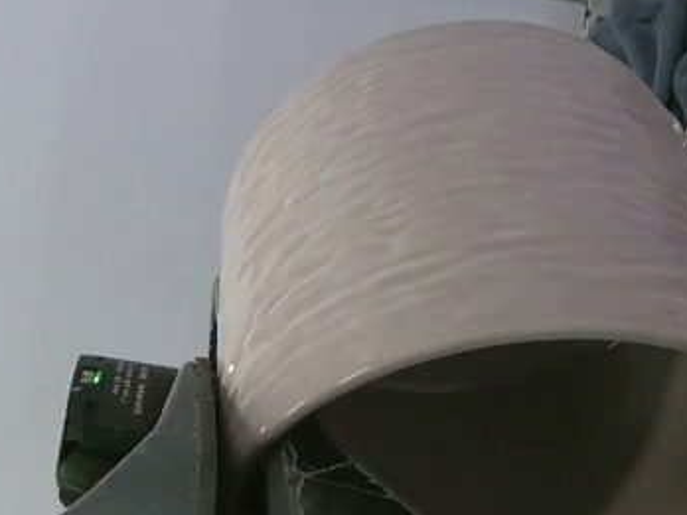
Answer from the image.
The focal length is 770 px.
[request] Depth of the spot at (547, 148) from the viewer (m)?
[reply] 0.114
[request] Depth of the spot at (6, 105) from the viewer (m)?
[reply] 0.816
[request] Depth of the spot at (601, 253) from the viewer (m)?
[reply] 0.101
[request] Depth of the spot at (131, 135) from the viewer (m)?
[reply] 0.845
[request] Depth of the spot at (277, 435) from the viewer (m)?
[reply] 0.100
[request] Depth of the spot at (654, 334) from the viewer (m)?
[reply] 0.096
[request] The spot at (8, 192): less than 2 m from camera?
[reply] yes
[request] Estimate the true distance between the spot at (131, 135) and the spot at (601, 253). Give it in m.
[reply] 0.802
